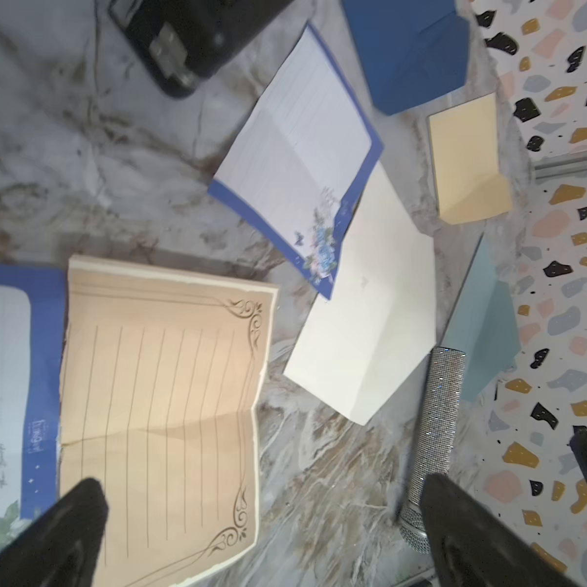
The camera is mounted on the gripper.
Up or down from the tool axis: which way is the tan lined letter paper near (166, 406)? down
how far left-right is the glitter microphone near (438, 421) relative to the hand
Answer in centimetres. 21.5 centimetres right
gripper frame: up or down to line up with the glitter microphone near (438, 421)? down
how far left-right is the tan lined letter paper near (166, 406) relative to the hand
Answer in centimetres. 6.2 centimetres left
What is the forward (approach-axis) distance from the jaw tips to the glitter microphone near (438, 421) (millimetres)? 239 millimetres
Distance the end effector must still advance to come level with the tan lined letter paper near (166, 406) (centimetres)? 9.6 centimetres
